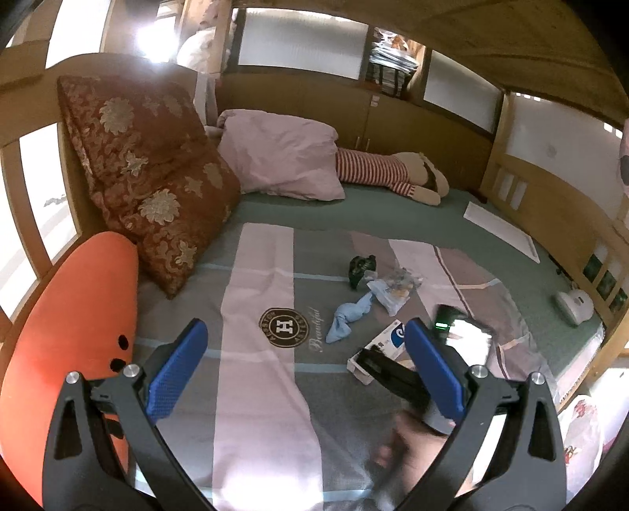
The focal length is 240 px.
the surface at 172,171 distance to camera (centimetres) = 40
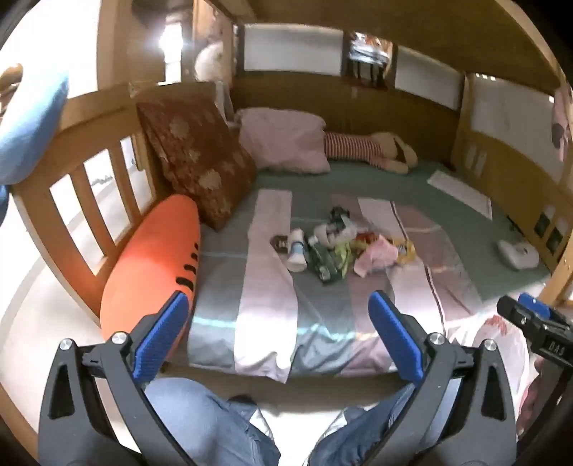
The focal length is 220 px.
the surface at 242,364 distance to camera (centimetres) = 38
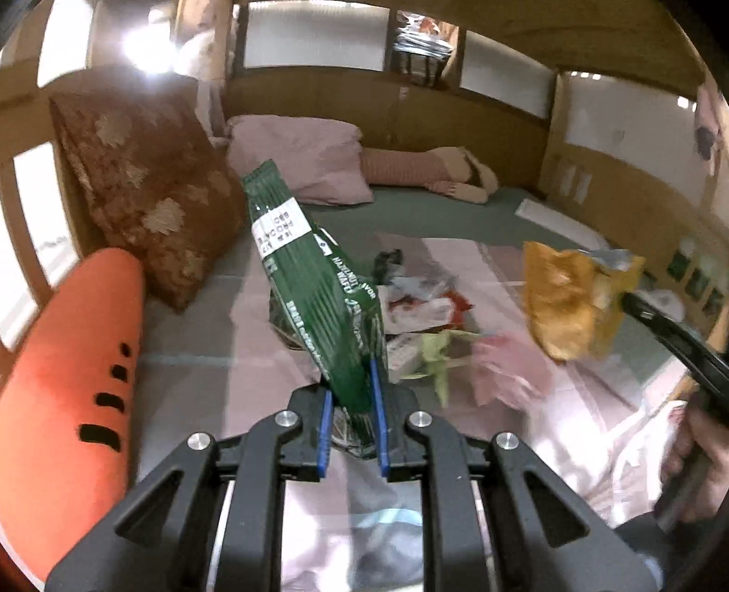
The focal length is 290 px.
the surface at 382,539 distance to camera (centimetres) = 18
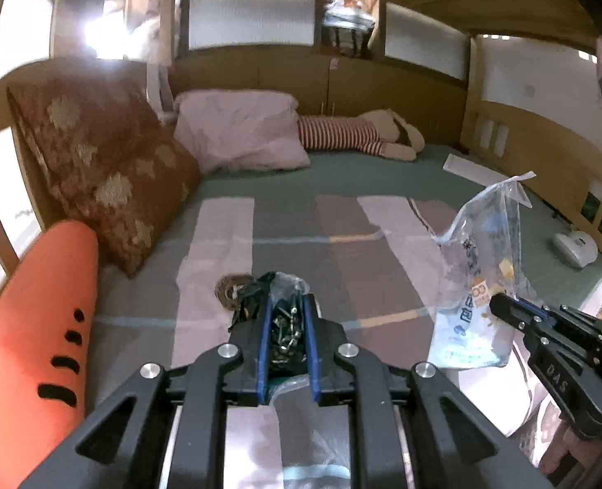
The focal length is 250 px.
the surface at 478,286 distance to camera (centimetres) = 17
